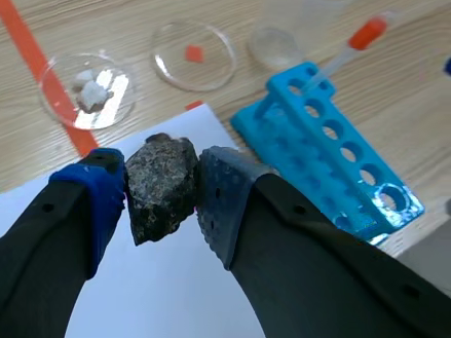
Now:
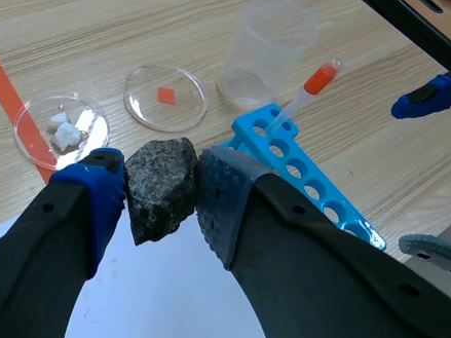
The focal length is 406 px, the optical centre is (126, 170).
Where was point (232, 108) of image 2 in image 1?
[262, 68]
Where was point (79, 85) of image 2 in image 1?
[104, 42]
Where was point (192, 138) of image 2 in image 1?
[221, 98]
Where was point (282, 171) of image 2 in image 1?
[316, 132]
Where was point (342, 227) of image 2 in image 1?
[378, 192]
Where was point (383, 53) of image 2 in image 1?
[424, 11]
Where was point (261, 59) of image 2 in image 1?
[297, 14]
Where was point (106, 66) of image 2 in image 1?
[131, 22]
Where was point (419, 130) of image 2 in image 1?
out of view
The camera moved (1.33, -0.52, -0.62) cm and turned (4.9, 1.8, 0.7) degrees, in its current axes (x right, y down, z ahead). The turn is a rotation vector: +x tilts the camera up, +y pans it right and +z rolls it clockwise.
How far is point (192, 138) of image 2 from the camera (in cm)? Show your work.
In image 1: (221, 98)
Lens distortion: small
Corrected for the turn = (221, 98) rotated by (-4.9, -1.8, -0.7) degrees = (206, 133)
Disparity in x = 206 - 192 = 14 px
Pixels from centre = 206 - 126 = 80 px
Depth = (focal length * move right - pixels from centre * move ahead) / disparity = (406 * 1.33 - 80 * (-0.62)) / 14 = (539.98 - (-49.6)) / 14 = 589.58 / 14 = 42.1 cm
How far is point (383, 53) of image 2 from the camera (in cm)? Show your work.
In image 1: (424, 11)
Lens distortion: too large to triangulate
Depth: about 55.0 cm
